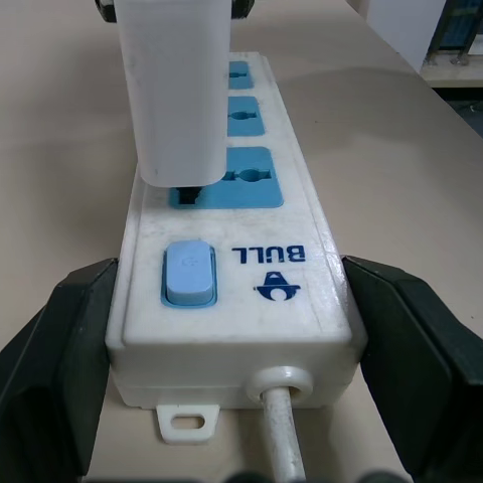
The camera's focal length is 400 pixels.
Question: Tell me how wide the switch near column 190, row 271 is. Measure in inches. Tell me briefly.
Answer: The true width of the switch near column 190, row 271 is 0.5 inches.

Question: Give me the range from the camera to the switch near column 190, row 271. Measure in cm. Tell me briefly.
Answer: Along the camera's viewing axis, the switch near column 190, row 271 is 9.1 centimeters out.

